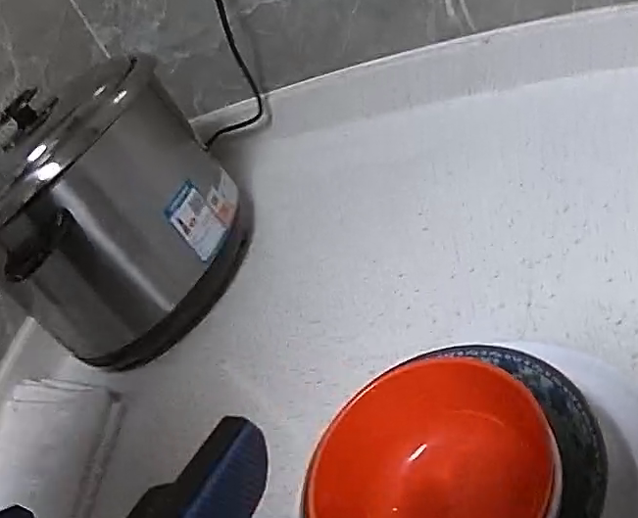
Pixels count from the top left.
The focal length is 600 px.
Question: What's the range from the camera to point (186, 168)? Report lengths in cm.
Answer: 50.2 centimetres.

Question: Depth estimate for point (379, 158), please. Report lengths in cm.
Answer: 54.1 centimetres.

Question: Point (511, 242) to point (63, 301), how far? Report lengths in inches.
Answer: 13.9 inches.

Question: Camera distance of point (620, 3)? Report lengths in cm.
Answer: 43.0 centimetres.

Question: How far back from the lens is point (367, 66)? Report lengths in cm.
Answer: 57.7 centimetres.

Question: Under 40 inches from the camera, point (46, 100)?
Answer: Yep.

